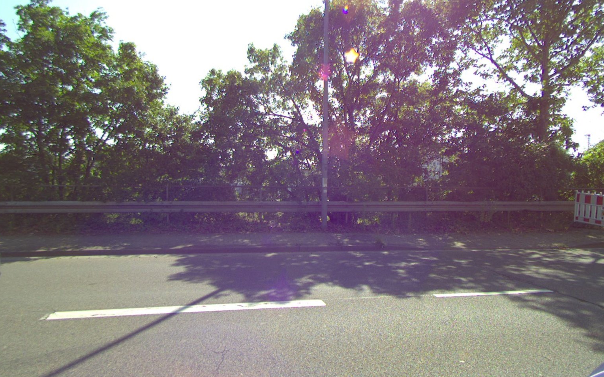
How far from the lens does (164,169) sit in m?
11.0

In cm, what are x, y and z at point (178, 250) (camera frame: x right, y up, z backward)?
(-270, -131, -844)

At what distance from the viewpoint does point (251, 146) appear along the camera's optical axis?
13.2 metres

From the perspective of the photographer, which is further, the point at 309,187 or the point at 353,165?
the point at 309,187

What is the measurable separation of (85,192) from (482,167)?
1187cm

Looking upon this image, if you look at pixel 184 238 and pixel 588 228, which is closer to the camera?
pixel 184 238

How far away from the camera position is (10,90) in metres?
9.64

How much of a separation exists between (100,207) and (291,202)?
17.6 feet

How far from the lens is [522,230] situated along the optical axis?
12.0 meters

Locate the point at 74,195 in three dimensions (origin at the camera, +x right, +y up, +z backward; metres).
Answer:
(-6.52, -0.21, -10.90)

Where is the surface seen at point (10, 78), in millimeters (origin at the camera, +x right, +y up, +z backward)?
(-7601, 2761, -9808)

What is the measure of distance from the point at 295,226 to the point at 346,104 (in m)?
4.37

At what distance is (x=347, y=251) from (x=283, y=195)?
506 centimetres

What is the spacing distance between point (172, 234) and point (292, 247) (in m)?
3.32

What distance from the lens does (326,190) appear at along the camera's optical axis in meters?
13.3

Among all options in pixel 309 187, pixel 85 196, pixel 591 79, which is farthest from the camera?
pixel 591 79

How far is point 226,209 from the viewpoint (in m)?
11.2

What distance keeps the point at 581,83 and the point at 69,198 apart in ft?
65.0

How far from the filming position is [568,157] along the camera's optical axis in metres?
13.9

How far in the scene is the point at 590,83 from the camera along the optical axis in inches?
632

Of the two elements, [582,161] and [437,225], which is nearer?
[437,225]

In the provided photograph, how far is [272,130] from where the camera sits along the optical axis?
13.5 metres

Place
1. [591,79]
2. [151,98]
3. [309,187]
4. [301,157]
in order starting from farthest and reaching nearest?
[591,79]
[301,157]
[309,187]
[151,98]
